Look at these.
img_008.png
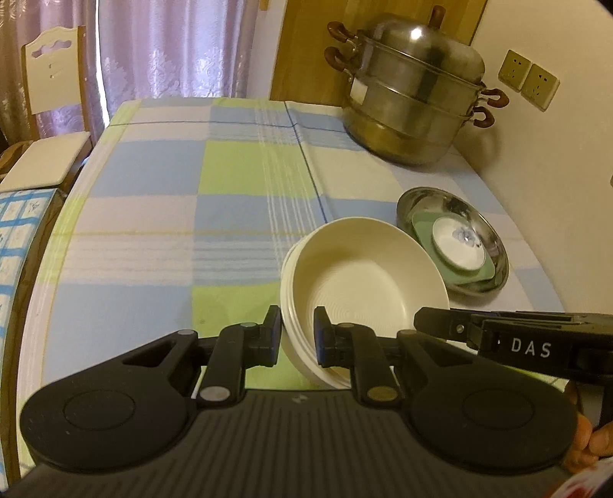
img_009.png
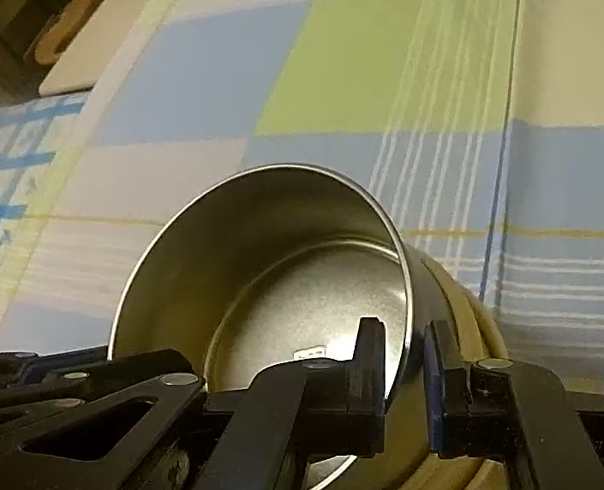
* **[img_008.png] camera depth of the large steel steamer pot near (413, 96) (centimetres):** 42.3
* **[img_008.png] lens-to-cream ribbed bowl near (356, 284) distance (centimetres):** 20.2
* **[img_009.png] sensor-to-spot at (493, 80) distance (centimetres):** 37.4
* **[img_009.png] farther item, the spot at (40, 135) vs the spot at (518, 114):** spot at (40, 135)
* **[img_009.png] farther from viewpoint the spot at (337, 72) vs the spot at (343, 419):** spot at (337, 72)
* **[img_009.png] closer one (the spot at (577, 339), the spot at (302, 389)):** spot at (302, 389)
